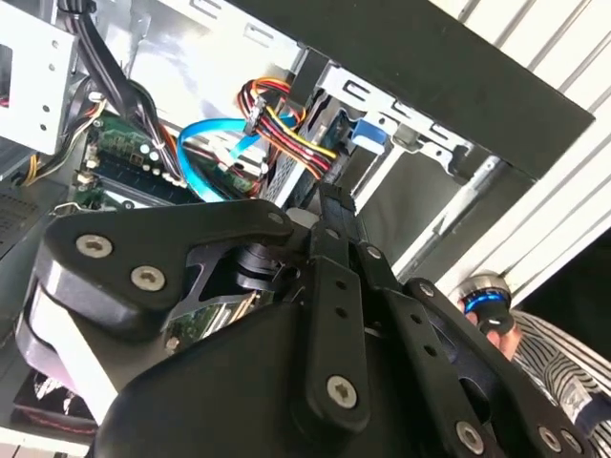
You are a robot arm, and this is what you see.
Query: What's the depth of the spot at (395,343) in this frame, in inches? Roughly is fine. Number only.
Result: 3
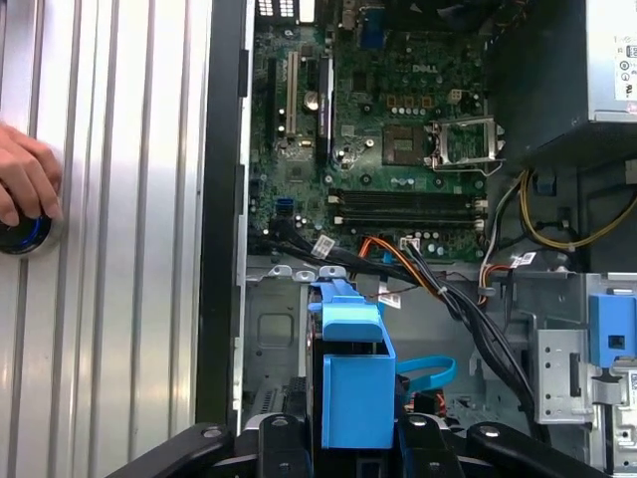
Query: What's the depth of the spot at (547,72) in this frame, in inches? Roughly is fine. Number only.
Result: 12
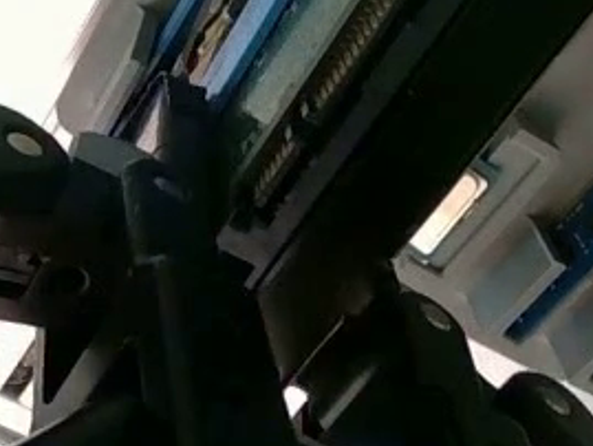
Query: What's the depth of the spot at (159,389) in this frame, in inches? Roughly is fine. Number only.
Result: 3
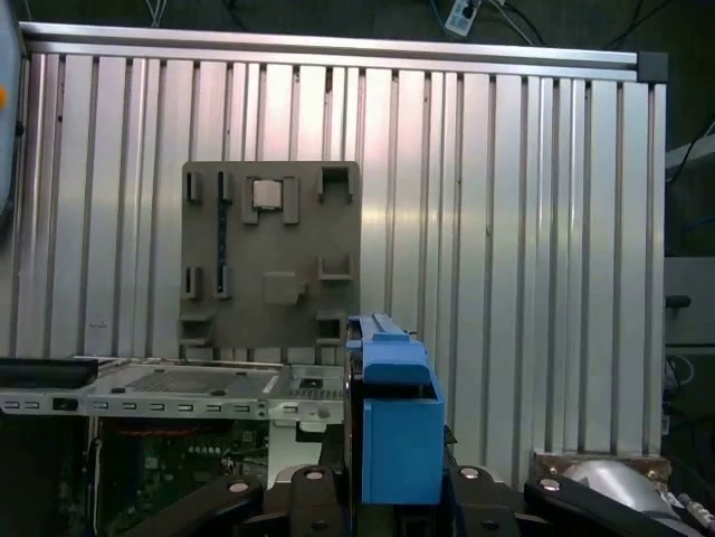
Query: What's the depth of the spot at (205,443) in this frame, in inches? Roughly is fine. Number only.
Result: 20
